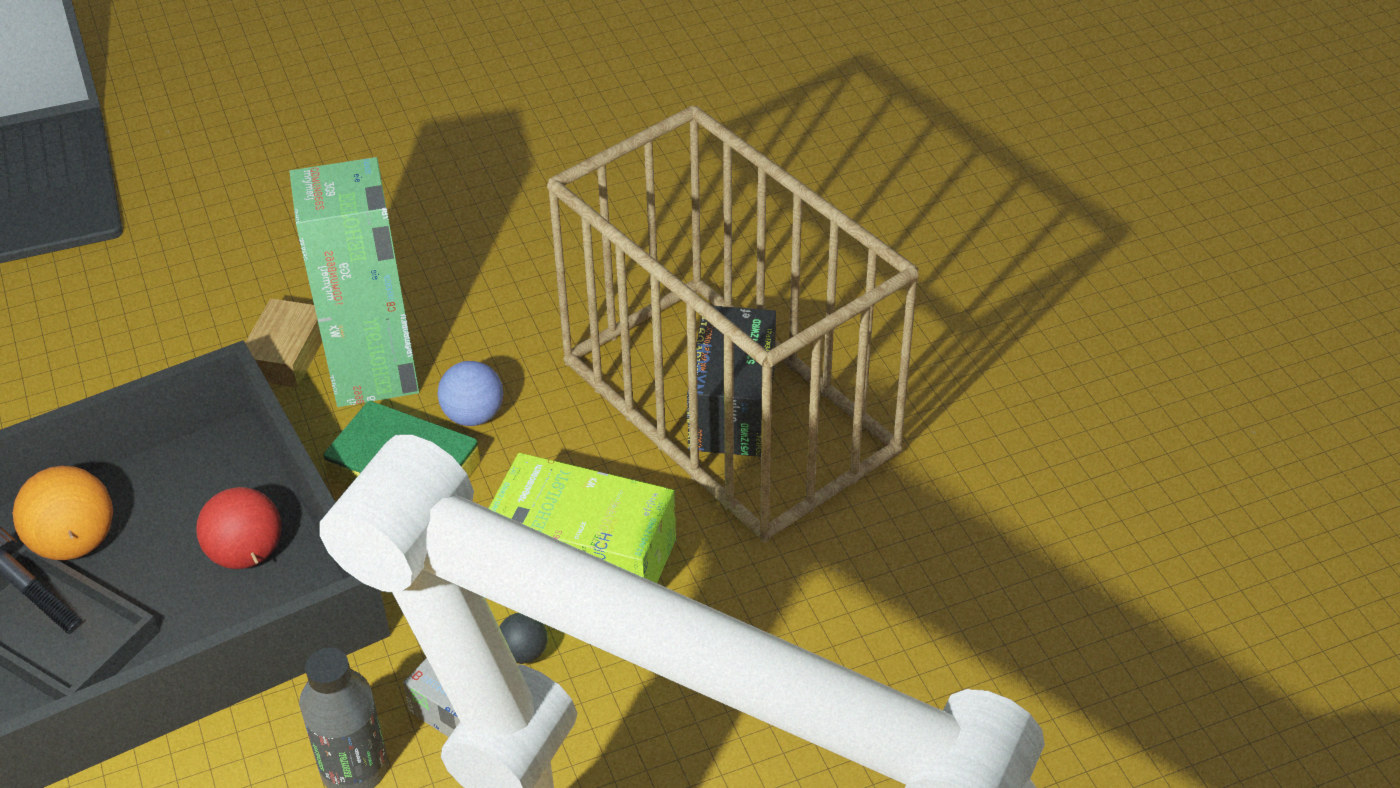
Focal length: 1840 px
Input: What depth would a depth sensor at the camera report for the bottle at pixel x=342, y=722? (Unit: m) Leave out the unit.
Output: 1.29
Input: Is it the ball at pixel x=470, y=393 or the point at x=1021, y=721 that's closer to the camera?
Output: point at x=1021, y=721
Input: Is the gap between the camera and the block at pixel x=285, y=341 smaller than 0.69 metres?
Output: no
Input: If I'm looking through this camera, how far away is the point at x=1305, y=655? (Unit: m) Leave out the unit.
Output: 1.43
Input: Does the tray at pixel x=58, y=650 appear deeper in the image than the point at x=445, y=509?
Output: yes
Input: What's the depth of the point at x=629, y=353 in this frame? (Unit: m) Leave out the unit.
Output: 1.56
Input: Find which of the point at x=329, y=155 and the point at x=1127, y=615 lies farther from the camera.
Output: point at x=329, y=155
